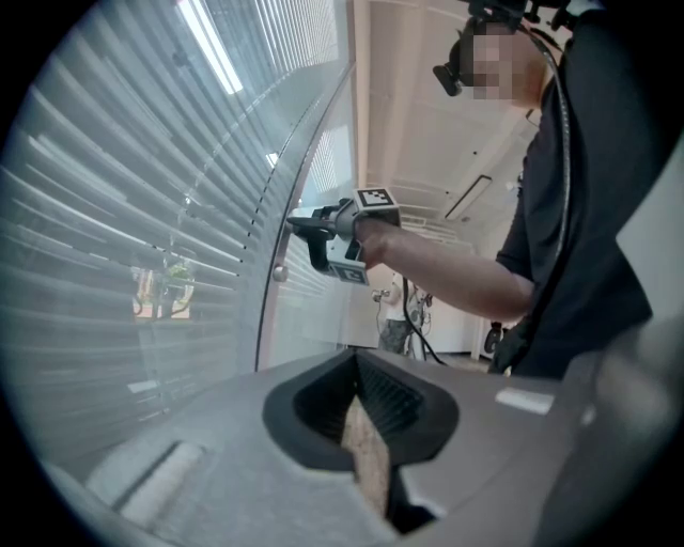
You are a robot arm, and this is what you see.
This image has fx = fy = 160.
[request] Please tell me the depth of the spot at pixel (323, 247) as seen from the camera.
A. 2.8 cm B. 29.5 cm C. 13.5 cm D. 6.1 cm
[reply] B
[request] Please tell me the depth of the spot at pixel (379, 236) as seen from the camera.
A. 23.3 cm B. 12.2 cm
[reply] A
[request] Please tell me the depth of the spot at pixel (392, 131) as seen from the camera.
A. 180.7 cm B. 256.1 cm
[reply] A
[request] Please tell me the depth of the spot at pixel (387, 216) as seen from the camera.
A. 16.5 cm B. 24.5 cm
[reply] B
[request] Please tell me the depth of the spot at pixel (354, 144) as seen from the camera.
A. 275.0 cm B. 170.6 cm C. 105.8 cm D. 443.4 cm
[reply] C
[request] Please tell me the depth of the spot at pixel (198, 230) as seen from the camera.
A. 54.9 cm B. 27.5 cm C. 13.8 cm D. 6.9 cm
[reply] C
